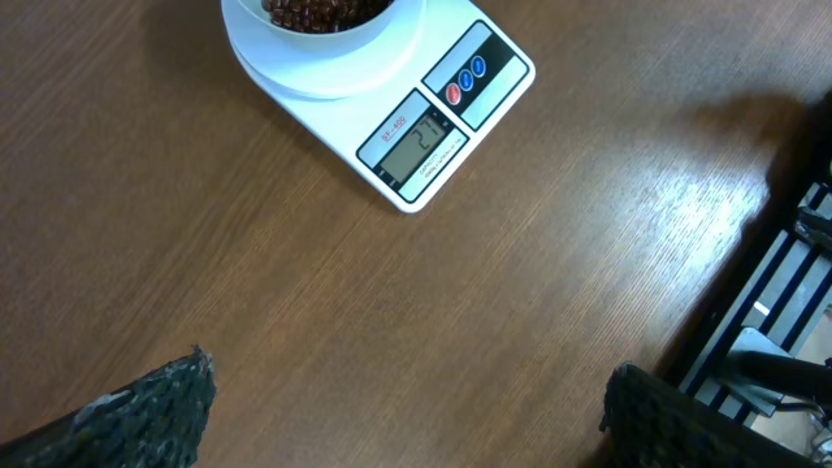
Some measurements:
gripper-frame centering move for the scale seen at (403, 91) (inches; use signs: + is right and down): [-0.4, -1.2]
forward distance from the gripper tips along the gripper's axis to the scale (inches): 9.9
